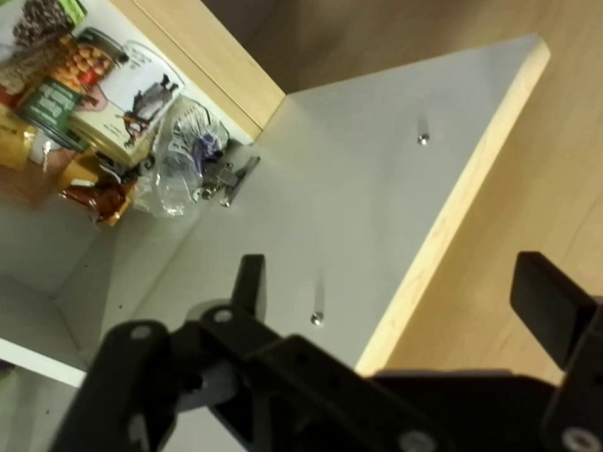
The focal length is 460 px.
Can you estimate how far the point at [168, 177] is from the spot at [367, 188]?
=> Between the spot at [367, 188] and the point at [168, 177], the distance is 26.4 centimetres.
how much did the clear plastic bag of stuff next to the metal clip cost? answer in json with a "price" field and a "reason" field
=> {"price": null, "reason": "can't tell the price from the photo"}
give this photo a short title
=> gripper by a cupboard of groceries
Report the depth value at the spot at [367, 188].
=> Seen from the camera, the spot at [367, 188] lies at a depth of 30.7 centimetres.
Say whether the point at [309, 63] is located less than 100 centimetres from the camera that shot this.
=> yes
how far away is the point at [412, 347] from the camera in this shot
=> The point at [412, 347] appears at a camera distance of 27.4 centimetres.
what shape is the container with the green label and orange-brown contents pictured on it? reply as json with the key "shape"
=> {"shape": "cylinder"}
